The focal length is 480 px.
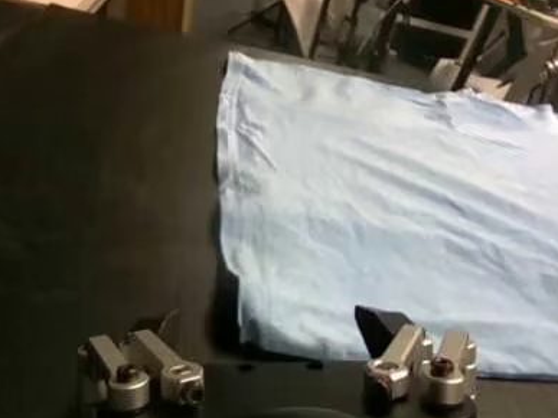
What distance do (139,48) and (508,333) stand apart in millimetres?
439

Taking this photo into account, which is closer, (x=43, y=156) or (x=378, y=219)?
(x=43, y=156)

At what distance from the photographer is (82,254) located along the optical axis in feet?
0.824

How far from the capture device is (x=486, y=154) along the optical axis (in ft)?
1.656

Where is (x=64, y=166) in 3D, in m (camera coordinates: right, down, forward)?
(-0.144, -0.028, 0.309)

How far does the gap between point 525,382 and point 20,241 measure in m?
0.285

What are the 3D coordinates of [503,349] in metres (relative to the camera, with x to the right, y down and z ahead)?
(0.126, 0.079, 0.273)

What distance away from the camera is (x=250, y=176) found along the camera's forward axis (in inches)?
14.01

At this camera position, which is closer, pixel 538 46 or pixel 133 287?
pixel 133 287

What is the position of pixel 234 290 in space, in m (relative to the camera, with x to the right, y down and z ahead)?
(-0.025, 0.045, 0.260)

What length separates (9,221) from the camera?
25.6 cm

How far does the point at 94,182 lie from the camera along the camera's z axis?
0.995ft

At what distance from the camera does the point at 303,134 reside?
438 millimetres

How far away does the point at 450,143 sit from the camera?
0.507 m

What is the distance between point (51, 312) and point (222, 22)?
3506mm

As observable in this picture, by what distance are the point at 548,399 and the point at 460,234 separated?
0.445 ft

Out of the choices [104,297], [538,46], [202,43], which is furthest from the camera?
[538,46]

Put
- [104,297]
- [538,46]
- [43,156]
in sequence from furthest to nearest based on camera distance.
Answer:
1. [538,46]
2. [43,156]
3. [104,297]

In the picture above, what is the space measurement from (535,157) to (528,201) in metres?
0.110

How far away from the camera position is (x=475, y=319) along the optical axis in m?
0.286

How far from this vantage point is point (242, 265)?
27.3 cm

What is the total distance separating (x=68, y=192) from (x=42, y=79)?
166 millimetres

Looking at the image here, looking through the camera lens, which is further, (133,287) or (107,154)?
(107,154)
